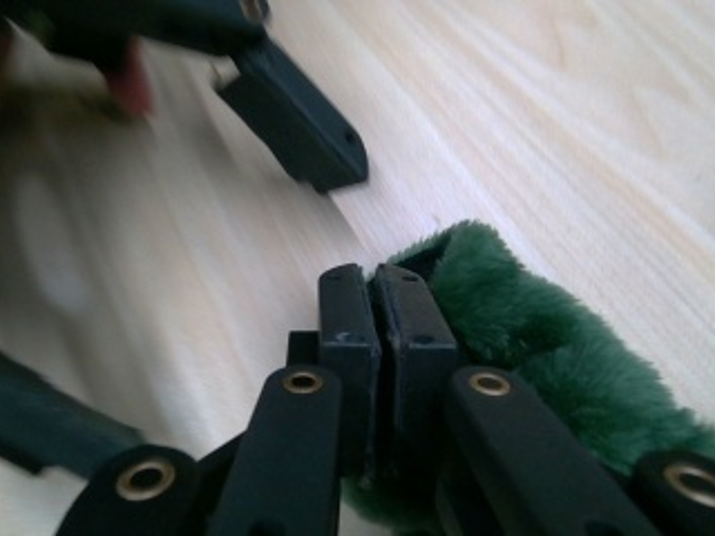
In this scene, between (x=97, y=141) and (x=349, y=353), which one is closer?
(x=349, y=353)

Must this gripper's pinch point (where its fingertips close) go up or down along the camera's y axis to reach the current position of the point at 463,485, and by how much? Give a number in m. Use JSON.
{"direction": "down", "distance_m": 0.022}

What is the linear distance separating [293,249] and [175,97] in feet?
0.239

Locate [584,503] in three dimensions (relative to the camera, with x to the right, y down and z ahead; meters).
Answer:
(0.022, 0.023, 0.048)

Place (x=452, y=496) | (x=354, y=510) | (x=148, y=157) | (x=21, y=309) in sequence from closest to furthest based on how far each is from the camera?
(x=452, y=496), (x=354, y=510), (x=21, y=309), (x=148, y=157)

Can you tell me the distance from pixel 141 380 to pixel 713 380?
0.447 feet

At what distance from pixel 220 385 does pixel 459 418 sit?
73 millimetres

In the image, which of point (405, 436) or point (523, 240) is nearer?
point (405, 436)

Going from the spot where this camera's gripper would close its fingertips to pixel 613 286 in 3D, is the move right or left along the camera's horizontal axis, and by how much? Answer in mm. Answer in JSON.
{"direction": "right", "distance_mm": 65}

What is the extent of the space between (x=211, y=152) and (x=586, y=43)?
12.7 centimetres

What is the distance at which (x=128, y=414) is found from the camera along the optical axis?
0.377 ft

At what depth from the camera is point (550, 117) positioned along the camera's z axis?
152mm

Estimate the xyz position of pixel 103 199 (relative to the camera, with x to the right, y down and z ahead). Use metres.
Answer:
(-0.077, -0.021, 0.142)

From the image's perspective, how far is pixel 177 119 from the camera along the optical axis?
155 millimetres

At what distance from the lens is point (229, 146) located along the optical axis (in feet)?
0.491

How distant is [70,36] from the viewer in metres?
0.112

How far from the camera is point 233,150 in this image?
0.149 metres

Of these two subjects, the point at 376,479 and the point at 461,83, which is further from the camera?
the point at 461,83

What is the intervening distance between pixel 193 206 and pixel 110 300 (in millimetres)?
35

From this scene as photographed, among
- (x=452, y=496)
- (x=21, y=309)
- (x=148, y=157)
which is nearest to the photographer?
(x=452, y=496)

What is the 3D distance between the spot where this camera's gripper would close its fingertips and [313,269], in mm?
23

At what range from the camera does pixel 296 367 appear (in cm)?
6.9

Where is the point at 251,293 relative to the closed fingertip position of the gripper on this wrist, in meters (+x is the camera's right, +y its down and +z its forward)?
(-0.028, 0.000, 0.016)

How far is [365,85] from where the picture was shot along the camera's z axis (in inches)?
6.26

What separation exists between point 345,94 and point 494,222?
6.4cm

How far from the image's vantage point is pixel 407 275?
9.3 cm

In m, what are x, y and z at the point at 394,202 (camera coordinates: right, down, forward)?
(0.010, -0.019, 0.140)
